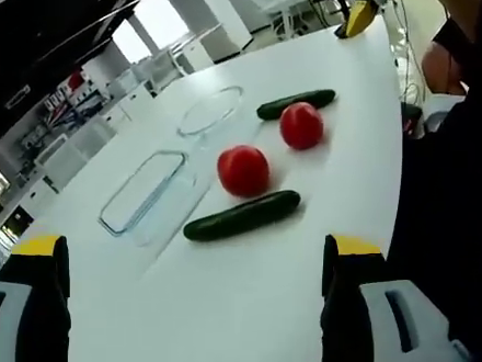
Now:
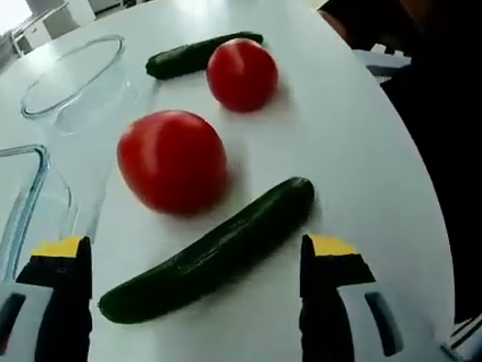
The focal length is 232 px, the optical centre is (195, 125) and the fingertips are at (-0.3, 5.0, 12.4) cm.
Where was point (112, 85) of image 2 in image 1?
[236, 121]
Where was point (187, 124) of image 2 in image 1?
[250, 154]
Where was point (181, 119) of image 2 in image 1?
[247, 151]
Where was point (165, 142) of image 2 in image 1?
[236, 161]
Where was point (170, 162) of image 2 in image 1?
[238, 172]
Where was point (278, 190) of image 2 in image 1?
[278, 194]
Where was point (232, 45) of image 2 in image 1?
[293, 109]
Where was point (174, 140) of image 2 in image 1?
[241, 162]
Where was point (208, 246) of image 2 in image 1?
[231, 212]
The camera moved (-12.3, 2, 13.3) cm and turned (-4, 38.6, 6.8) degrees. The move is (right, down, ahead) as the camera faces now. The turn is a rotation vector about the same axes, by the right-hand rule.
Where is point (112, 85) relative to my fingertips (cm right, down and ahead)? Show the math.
Same point in image 1: (236, 121)
Lens distortion: too large to triangulate
Depth: about 32.9 cm
Right of the camera: about -12.5 cm
Down from the camera: about -6.1 cm
From the fingertips = (right, down, depth) - fingertips = (-12.5, -6.1, 32.9) - (-0.3, 5.0, 12.4) = (-12.2, -11.1, 20.5) cm
Is that point where the fingertips would close? no
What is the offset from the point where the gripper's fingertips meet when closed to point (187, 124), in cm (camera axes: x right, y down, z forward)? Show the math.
Same point in image 1: (250, 154)
Lens distortion: small
Corrected for the turn = (250, 154) rotated by (4, -38.6, -6.8) degrees = (88, 141)
Parallax in x = 88 - 187 = -99 px
Pixels from centre = 88 - 195 = -107 px
Depth = (focal length * move right - pixels from centre * move ahead) / parallax = (232 * (-12.3) - (-107) * 13.3) / (-99) = (-2853.6 - (-1423.1)) / (-99) = -1430.5 / (-99) = 14.4 cm
Right of the camera = (x - centre x) * depth / focal length = (187 - 195) * 14.4 / 232 = -0.5 cm
Down from the camera = (y - centre y) * depth / focal length = (124 - 125) * 14.4 / 232 = -0.1 cm
From the fingertips = (right, down, depth) - fingertips = (-0.5, -0.1, 14.4) - (-0.3, 5.0, 12.4) = (-0.2, -5.1, 2.0) cm
Is that point where the fingertips would close? no
